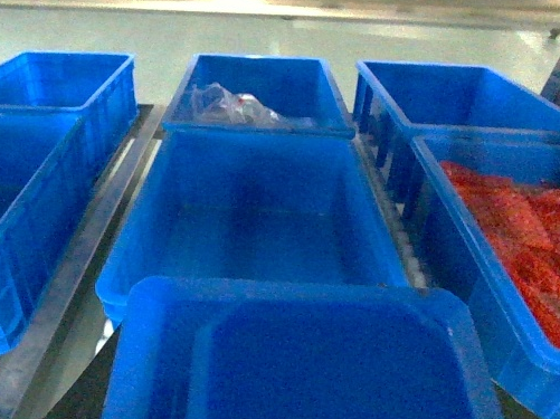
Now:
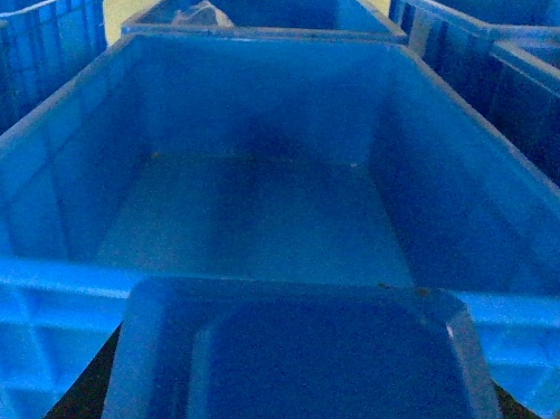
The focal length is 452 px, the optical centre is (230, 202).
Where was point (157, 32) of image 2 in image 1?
[188, 129]
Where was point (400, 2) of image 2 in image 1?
[364, 80]
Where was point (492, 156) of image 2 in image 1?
[378, 237]
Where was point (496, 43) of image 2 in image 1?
[414, 138]
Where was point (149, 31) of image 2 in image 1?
[183, 128]
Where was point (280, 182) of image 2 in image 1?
[270, 229]
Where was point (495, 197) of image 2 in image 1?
[378, 259]
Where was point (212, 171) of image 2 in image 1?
[224, 220]
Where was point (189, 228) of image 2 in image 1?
[211, 262]
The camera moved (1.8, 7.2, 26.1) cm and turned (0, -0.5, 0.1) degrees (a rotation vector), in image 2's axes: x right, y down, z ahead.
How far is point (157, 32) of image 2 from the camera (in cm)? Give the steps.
Same point in image 1: (188, 129)
Lens distortion: small
Corrected for the turn = (188, 129) rotated by (0, 0.5, -0.1) degrees = (192, 129)
Disparity in y = 129 − 32 = 97 px
Pixels from centre = 129 − 202 = -73 px
Depth = (focal length × move down − pixels from centre × move ahead) ÷ disparity = (452 × 7.2 − (-73) × 26.1) ÷ 97 = (3254.4 − (-1905.3)) ÷ 97 = 5159.7 ÷ 97 = 53.2 cm
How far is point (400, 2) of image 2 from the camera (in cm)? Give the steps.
Same point in image 1: (364, 80)
Lens distortion: small
Corrected for the turn = (364, 80) rotated by (0, 0.5, -0.1) degrees = (368, 79)
Disparity in y = 79 − 2 = 77 px
Pixels from centre = 79 − 202 = -123 px
Depth = (focal length × move down − pixels from centre × move ahead) ÷ disparity = (452 × 7.2 − (-123) × 26.1) ÷ 77 = (3254.4 − (-3210.3)) ÷ 77 = 6464.7 ÷ 77 = 84.0 cm
